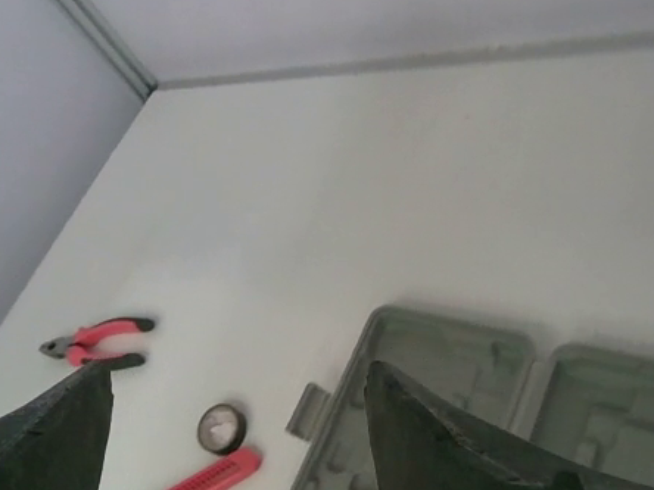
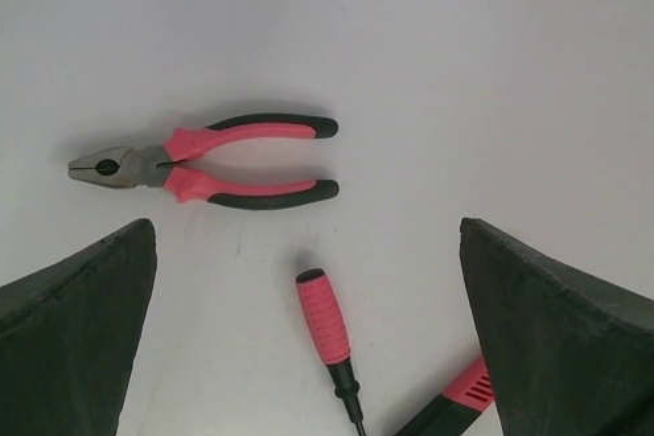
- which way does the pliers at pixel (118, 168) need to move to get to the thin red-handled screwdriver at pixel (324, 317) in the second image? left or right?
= right
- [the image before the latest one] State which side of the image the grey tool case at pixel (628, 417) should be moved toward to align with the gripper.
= left
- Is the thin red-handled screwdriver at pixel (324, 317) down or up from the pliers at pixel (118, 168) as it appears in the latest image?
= down
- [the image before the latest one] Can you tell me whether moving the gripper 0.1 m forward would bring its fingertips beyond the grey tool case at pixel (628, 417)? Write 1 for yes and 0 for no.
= 1
